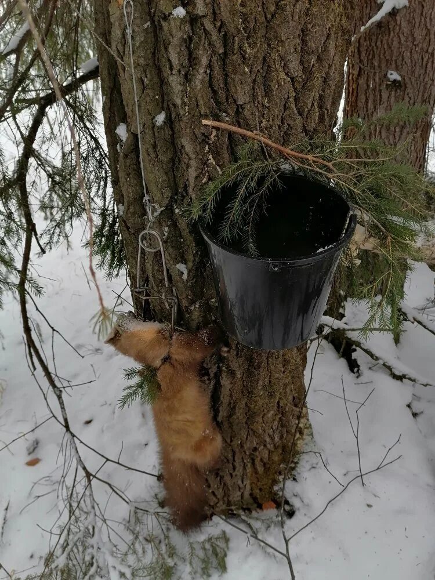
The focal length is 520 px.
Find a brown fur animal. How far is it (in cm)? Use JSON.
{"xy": [177, 412], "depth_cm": 119.5}
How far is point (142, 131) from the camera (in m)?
1.025
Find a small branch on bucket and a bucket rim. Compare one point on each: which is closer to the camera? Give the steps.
Small branch on bucket: at (266, 142), depth ~ 98.5 cm
Bucket rim: at (294, 258), depth ~ 87.1 cm
Depths: 87.1 < 98.5
Closer to the camera: bucket rim
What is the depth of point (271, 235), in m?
1.113
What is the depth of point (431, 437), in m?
1.631
